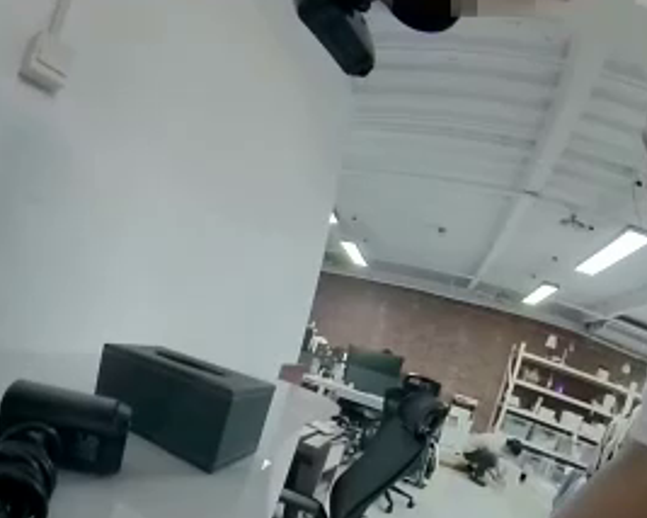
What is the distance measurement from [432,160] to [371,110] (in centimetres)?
79.1

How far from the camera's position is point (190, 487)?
27.7 centimetres

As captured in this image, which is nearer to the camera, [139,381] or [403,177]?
[139,381]

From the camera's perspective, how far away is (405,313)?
5.899 meters

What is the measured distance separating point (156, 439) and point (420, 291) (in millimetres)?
5886

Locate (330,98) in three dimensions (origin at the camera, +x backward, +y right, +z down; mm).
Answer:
(-2226, 77, -912)

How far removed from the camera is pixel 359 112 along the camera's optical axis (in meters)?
2.939

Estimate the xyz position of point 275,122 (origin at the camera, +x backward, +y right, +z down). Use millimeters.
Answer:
(-1548, -169, -554)

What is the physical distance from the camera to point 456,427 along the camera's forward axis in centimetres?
494.4

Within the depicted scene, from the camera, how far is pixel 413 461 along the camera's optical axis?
1.263 m

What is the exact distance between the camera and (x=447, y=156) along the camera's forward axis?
3.274m

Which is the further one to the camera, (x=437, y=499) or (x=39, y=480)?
(x=437, y=499)

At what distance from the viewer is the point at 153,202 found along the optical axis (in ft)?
2.958

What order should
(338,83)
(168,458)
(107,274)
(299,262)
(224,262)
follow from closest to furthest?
(168,458)
(107,274)
(224,262)
(299,262)
(338,83)

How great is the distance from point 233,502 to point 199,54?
3.781 ft

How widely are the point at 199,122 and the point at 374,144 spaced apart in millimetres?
2472

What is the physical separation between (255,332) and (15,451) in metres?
1.498

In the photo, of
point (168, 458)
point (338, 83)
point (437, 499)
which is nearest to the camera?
point (168, 458)

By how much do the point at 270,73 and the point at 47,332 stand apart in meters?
1.290

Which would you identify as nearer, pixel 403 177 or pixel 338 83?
pixel 338 83

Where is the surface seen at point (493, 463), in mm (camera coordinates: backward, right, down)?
(-4445, 2382, 2399)

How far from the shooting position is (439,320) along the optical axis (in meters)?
5.859

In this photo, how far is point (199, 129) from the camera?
1.070 m
